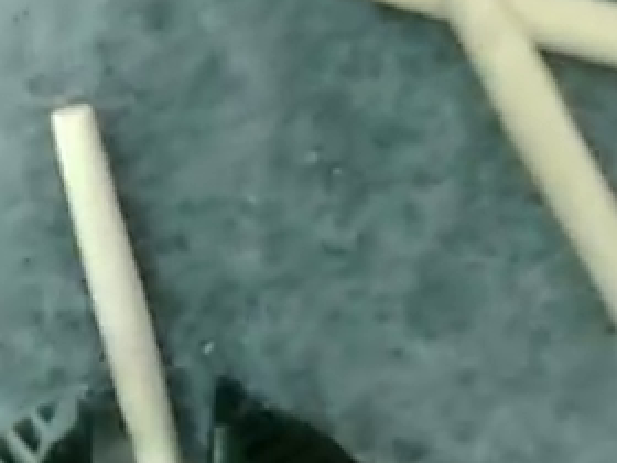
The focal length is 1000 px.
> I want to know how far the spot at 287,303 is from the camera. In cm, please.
11.5 cm
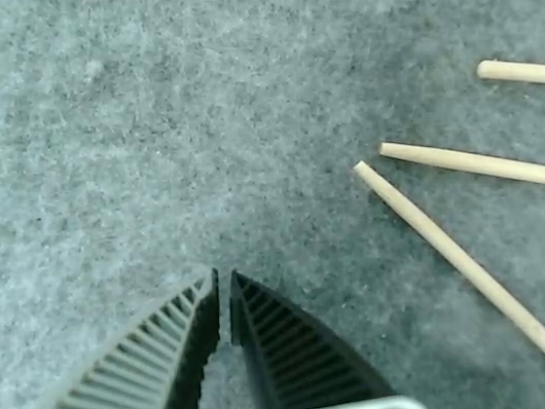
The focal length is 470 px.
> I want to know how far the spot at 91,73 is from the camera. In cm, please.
13.0 cm
